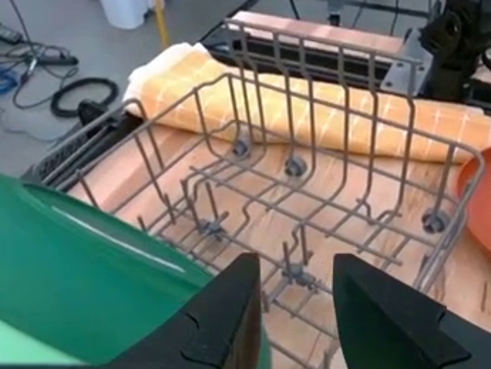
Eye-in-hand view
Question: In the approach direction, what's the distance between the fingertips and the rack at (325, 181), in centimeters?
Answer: 42.4 cm

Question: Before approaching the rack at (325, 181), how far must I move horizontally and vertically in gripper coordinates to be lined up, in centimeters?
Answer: Right: 6.9 cm, down: 11.3 cm

